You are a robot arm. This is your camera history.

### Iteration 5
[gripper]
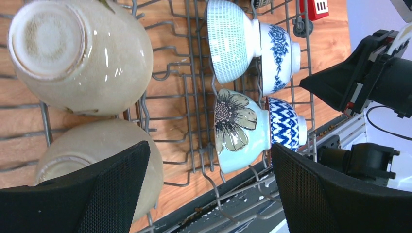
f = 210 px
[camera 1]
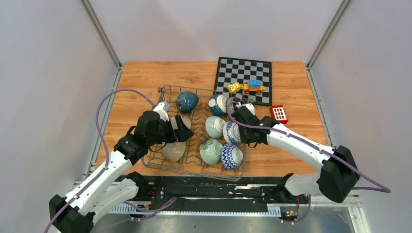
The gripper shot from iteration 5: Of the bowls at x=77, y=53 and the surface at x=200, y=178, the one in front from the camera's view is the bowls at x=77, y=53.

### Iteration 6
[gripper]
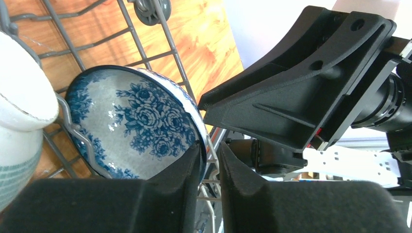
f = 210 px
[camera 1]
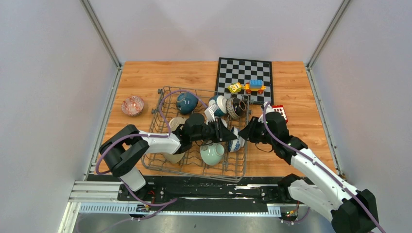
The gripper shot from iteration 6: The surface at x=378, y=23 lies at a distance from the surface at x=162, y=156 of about 0.181 meters.
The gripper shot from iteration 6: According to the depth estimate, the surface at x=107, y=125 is 0.186 meters from the camera.
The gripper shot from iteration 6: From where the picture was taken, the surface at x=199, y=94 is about 0.385 meters away.
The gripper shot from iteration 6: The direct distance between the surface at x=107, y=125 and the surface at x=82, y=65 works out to 0.064 meters.
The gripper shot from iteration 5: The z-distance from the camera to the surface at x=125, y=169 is 0.107 meters.
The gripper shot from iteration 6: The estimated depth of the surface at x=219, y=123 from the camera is 0.147 meters.
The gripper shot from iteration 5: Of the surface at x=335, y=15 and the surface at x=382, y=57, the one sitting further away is the surface at x=335, y=15.
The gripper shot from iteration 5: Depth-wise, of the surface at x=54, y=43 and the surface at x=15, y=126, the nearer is the surface at x=54, y=43.
